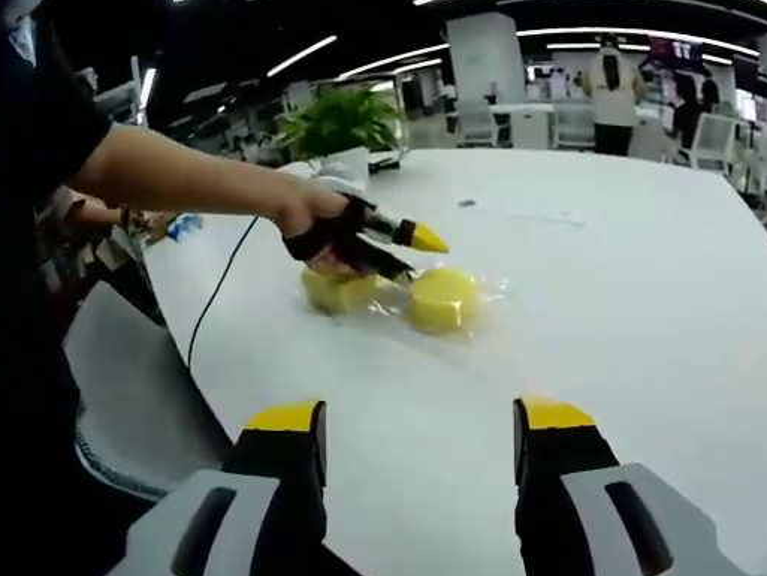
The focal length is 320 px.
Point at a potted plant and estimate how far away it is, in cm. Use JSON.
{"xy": [347, 123], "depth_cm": 81.5}
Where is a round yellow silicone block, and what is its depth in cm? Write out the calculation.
Position in the image: (443, 305)
Edge pixels: (411, 300), (477, 300)
Apparent size = 477 - 411 = 66 px
True size ~ 7.2 cm
Depth = focal length * true size / apparent size = 320 * 7.2 / 66 = 34.9 cm
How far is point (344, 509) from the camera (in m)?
0.182
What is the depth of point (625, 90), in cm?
188.8
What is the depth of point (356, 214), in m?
0.360
